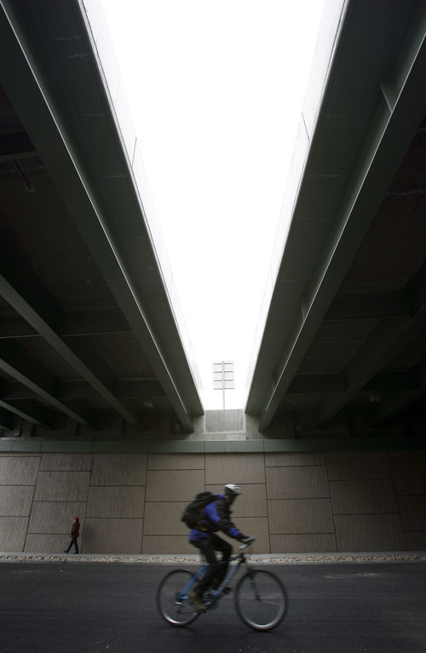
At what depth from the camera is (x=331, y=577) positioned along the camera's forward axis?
6883mm

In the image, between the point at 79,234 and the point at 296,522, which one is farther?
the point at 296,522

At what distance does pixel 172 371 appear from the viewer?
10.4 metres

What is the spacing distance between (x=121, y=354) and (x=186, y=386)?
8.00 ft

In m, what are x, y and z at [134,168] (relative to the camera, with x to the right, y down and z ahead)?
(-0.98, -1.97, 4.60)

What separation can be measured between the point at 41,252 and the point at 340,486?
39.1 feet

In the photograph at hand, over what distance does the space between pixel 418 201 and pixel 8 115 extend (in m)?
5.25

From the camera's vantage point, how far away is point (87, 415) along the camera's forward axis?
1357 cm

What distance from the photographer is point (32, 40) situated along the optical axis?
322 cm

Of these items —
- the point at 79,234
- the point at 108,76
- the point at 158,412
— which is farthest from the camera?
the point at 158,412

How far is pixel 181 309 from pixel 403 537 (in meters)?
10.5

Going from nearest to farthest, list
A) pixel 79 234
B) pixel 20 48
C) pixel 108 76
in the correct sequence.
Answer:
1. pixel 20 48
2. pixel 108 76
3. pixel 79 234

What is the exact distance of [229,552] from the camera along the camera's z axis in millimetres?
3838

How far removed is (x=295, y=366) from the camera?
348 inches

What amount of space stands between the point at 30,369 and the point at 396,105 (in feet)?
32.9

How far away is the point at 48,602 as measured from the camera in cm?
503

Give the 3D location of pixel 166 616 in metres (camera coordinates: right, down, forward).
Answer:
(-0.48, 3.01, 3.84)

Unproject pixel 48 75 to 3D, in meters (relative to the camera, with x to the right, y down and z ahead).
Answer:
(-1.54, -2.34, 3.45)

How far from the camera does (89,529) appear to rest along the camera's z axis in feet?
41.2

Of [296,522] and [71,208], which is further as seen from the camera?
[296,522]

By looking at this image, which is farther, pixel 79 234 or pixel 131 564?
pixel 131 564

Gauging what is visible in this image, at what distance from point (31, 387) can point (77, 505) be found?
200 inches

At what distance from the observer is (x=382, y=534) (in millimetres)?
12078
